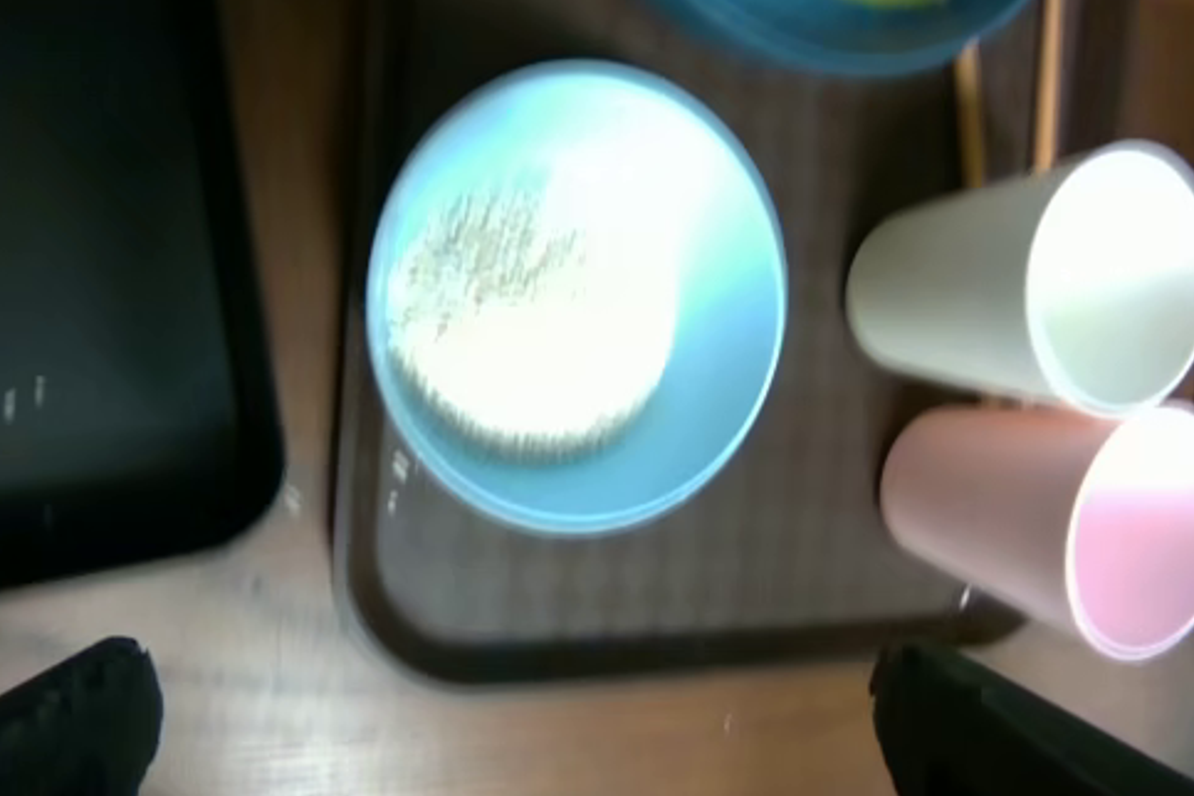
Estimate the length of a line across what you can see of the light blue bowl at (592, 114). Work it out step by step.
Actual size ≈ 12.6 cm
Edges: (575, 63), (575, 535)
Size in the image = 535 − 63 = 472 px
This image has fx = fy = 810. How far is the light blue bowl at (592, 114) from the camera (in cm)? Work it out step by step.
Depth = focal length × actual size / size in the image = 810 × 12.6 / 472 = 21.6 cm
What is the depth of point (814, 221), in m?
0.292
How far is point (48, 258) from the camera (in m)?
0.211
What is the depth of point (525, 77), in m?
0.199
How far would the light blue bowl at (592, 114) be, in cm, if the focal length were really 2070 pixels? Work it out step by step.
Depth = focal length × actual size / size in the image = 2070 × 12.6 / 472 = 55.3 cm
